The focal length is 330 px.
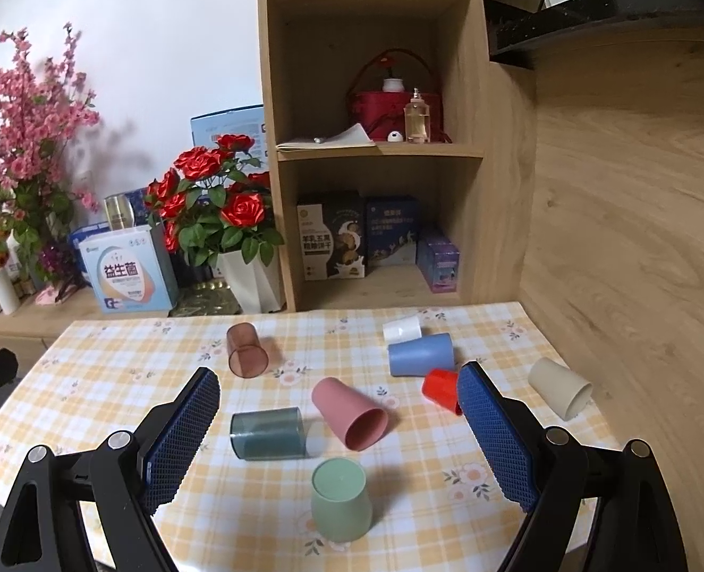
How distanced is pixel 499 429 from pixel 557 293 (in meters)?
0.615

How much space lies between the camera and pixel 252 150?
0.801 m

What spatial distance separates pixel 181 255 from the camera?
874 millimetres

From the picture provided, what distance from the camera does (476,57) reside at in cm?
51.6

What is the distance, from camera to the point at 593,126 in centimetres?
38.5

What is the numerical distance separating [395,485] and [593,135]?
60.7cm

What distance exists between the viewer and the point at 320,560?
0.267 m

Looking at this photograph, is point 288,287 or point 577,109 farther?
point 288,287

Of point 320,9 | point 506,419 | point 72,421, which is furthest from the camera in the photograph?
point 320,9

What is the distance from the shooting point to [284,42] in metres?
0.626

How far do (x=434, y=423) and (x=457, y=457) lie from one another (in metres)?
0.069

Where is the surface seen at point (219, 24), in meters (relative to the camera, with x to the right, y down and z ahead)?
(-0.391, -0.800, 0.699)

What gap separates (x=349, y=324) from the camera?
69.3 cm

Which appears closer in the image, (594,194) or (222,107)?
(594,194)

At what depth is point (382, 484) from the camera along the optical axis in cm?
36.2

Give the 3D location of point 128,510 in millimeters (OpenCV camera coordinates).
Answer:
(-45, 47, 44)

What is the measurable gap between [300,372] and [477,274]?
444 mm

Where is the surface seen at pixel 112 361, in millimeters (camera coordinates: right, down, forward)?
(-521, 167, 565)

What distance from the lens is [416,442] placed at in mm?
418

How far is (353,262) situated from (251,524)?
0.712 metres

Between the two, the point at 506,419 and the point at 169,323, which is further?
the point at 169,323

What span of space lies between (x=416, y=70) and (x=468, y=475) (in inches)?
35.83

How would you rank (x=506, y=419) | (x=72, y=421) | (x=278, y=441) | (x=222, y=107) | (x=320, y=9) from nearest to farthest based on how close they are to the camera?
(x=506, y=419)
(x=278, y=441)
(x=72, y=421)
(x=320, y=9)
(x=222, y=107)
